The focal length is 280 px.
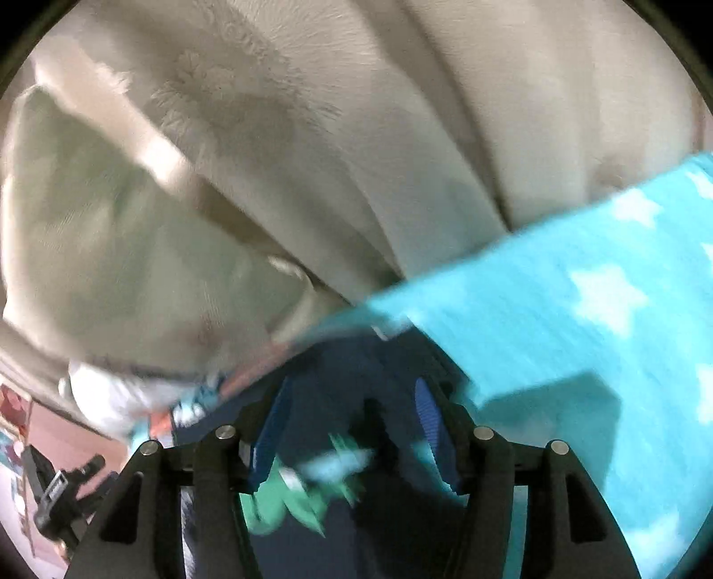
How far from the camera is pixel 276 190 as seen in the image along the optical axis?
0.508ft

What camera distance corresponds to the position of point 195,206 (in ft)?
0.42

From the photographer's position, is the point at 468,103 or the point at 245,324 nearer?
the point at 468,103

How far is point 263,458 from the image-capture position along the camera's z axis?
0.07 m

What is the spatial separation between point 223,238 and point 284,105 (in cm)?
8.4

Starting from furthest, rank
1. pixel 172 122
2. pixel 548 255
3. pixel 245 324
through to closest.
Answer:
pixel 245 324, pixel 548 255, pixel 172 122

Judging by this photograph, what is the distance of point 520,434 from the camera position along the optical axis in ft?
0.38

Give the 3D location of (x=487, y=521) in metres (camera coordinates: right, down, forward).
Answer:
(0.029, 0.047, 0.040)

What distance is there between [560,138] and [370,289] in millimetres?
206

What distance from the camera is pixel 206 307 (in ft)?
0.55

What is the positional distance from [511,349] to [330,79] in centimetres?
17.6

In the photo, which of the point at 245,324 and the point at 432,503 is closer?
the point at 432,503

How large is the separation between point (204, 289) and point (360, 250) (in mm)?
121

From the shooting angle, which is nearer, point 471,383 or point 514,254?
point 471,383

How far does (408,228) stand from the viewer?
0.624 ft

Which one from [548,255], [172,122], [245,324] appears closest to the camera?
[172,122]

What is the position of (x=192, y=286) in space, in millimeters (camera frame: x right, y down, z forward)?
(-100, -12, 149)

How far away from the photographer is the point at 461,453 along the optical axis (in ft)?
0.22

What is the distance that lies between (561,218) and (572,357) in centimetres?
11.4

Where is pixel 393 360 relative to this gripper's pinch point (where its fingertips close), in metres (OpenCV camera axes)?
(0.026, 0.000, 0.049)

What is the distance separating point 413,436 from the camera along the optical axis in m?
0.15

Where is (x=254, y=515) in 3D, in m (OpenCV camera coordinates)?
(-0.085, 0.181, 0.173)

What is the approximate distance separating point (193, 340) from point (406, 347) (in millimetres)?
159

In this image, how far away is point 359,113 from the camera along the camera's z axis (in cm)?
11.2

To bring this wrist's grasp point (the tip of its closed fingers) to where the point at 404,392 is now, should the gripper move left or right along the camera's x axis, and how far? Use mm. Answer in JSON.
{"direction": "right", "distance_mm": 31}

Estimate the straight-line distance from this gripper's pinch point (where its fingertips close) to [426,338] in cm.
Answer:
7.2

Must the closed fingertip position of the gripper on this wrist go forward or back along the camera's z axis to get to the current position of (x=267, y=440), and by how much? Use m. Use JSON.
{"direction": "back", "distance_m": 0.051}
